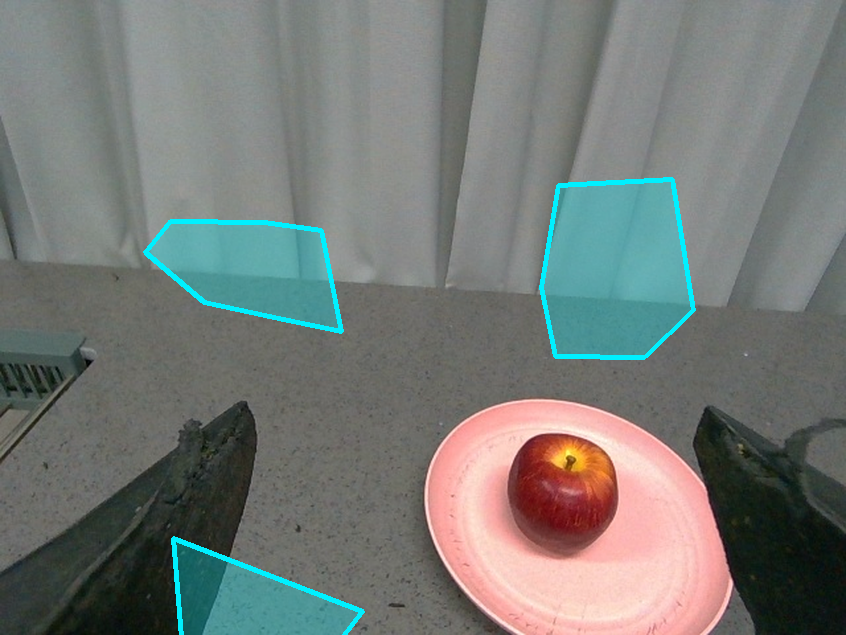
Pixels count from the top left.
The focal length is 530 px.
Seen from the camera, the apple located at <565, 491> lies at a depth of 14.0 inches.
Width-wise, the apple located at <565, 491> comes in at 3.0 inches.
